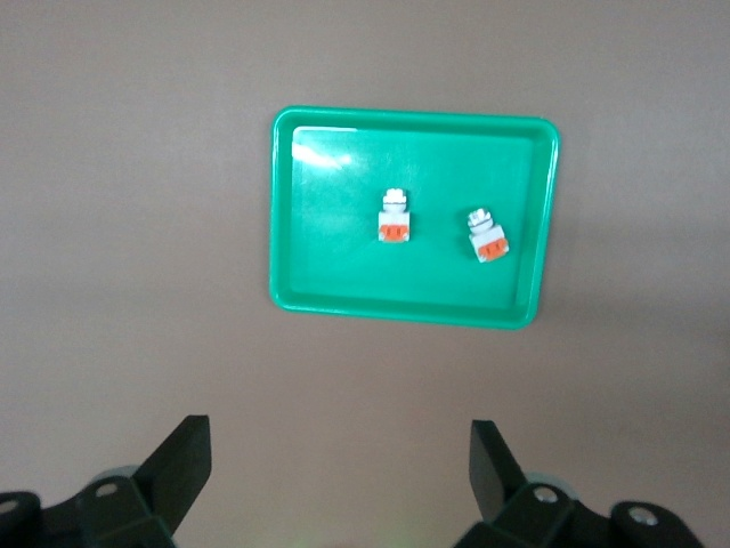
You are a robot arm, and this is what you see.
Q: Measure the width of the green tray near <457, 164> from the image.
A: 33.5 cm
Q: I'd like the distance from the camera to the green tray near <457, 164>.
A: 54.1 cm
